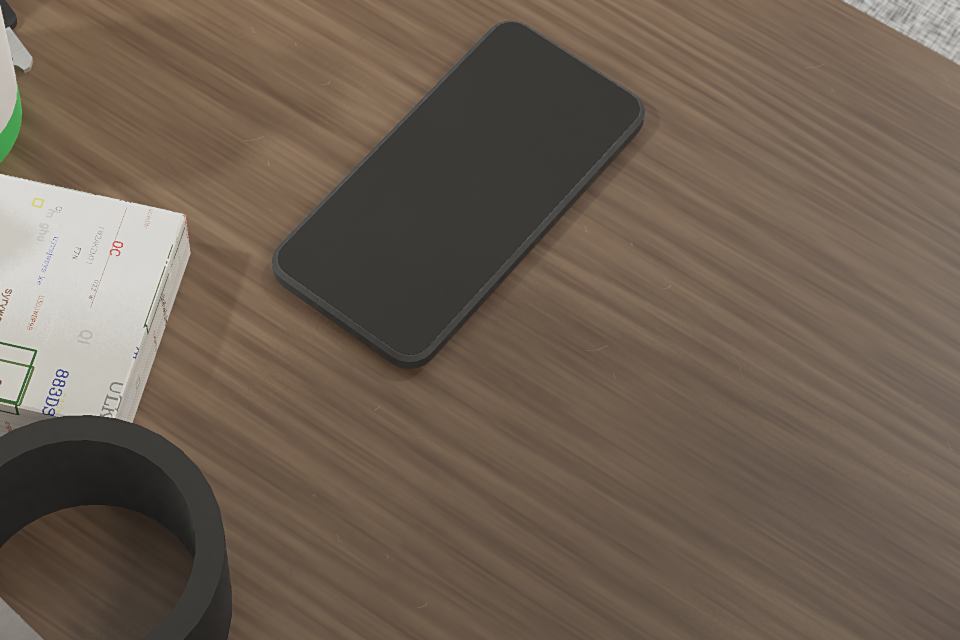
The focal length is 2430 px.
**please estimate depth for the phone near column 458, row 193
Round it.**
Roughly 0.88 m.

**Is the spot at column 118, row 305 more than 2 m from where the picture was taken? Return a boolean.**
False

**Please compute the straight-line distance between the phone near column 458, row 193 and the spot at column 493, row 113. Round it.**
Roughly 0.04 m.

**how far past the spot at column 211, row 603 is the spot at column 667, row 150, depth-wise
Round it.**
Roughly 0.15 m.

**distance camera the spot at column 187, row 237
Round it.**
Roughly 0.86 m.

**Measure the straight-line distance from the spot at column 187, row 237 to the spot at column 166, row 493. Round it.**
Roughly 0.11 m.

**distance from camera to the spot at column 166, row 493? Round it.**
Roughly 0.79 m.

